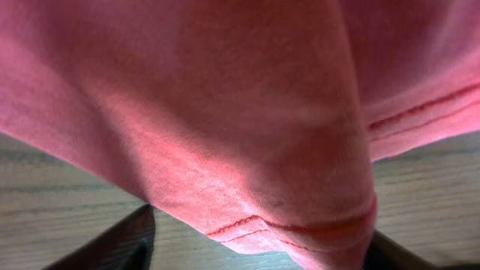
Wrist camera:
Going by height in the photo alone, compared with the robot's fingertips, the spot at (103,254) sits lower.
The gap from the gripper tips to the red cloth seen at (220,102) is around 5.4 cm.
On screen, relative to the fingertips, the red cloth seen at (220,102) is higher.
